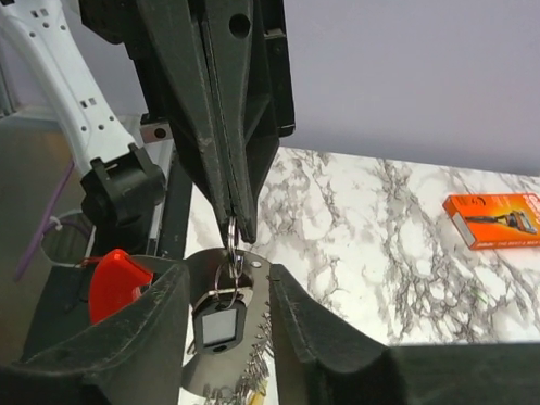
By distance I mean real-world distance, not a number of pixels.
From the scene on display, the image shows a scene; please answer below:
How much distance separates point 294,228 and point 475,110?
419 mm

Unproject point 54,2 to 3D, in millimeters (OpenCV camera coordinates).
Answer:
(-232, -215, 450)

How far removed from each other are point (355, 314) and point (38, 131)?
57.9 cm

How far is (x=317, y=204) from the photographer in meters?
0.695

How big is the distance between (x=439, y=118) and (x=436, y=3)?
21.6 centimetres

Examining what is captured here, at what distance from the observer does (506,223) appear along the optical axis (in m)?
0.714

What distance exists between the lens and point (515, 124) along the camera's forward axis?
32.46 inches

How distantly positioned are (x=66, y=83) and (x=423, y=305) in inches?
20.69

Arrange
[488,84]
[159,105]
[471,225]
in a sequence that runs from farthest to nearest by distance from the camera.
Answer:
[488,84]
[471,225]
[159,105]

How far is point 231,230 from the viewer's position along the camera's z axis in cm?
15.2

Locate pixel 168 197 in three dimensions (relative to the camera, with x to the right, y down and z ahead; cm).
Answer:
(-15.5, -0.8, 64.8)

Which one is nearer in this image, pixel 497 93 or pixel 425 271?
pixel 425 271

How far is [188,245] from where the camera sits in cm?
59.0

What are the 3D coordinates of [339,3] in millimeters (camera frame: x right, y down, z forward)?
(102, -294, 647)

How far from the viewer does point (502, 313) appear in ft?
1.998

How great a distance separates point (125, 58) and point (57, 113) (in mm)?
280

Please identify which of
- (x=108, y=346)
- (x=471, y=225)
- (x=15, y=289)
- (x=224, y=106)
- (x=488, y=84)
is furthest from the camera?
(x=488, y=84)

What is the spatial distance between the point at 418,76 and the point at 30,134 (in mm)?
657

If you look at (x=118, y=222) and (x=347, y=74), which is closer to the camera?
(x=118, y=222)

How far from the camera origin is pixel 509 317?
0.605 metres

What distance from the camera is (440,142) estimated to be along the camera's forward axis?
2.774 ft

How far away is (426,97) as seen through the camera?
77.1cm

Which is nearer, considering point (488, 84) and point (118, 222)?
point (118, 222)
